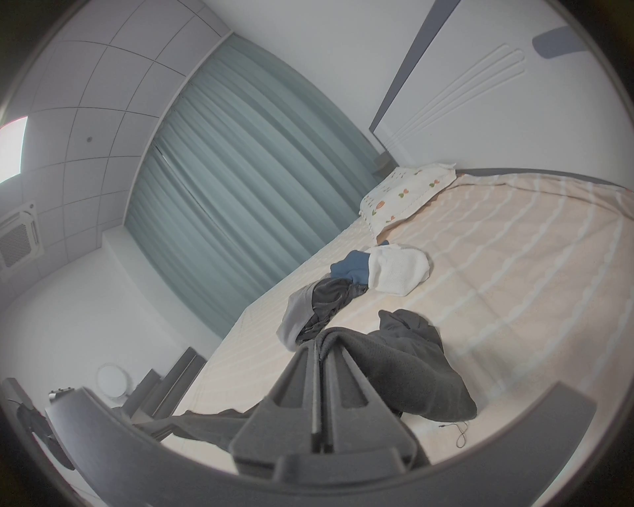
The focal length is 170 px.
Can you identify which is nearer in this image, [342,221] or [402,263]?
[402,263]

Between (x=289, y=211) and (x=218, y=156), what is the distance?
96.5 centimetres

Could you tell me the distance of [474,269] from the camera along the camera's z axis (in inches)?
10.03

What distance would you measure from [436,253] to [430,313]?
170mm

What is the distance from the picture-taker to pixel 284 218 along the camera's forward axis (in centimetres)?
164.2

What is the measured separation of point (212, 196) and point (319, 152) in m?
1.208

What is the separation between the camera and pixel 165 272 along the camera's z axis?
216.3 cm

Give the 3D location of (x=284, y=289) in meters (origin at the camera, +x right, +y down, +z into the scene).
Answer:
(-0.224, 0.256, 1.191)

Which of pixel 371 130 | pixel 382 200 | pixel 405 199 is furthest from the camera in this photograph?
pixel 371 130

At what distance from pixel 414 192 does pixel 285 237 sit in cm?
132.1

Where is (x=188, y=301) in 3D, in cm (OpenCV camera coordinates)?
(-206.5, 76.7, 230.5)

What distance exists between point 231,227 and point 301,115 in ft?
4.363

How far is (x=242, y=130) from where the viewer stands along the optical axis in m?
1.361

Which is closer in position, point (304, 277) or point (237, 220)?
point (304, 277)

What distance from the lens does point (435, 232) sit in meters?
0.433

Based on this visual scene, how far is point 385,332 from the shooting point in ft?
0.864

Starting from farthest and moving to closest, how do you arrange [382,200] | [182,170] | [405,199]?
[182,170] > [382,200] > [405,199]

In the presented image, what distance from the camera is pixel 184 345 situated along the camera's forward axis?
2.053 metres

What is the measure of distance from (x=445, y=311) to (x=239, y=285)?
215.0cm

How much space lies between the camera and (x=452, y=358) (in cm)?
17.9

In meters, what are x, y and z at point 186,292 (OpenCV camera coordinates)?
(-2.015, 0.607, 2.235)

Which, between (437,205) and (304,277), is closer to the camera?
(437,205)

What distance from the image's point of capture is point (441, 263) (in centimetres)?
33.6
